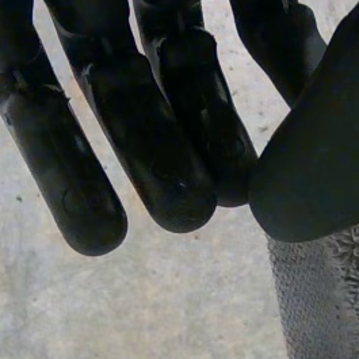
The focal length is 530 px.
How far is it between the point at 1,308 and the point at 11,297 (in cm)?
1.6

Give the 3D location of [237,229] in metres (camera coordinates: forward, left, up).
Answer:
(0.643, -0.071, -0.061)

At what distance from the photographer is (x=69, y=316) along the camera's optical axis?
2.073 feet

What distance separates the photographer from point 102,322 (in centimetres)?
62.7

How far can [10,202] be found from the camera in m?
0.671

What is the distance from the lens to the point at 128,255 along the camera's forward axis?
0.644m

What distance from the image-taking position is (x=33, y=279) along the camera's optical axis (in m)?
0.646

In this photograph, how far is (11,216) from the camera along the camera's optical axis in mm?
667

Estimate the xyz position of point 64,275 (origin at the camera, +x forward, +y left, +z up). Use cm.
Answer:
(64.4, 13.6, -11.6)

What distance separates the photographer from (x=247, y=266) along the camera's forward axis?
24.84 inches

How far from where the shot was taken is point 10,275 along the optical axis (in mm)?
649

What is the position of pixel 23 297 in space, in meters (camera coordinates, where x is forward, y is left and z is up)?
(0.641, 0.183, -0.140)

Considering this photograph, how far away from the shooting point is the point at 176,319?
622 mm

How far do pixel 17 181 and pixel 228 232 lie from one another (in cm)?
26.5
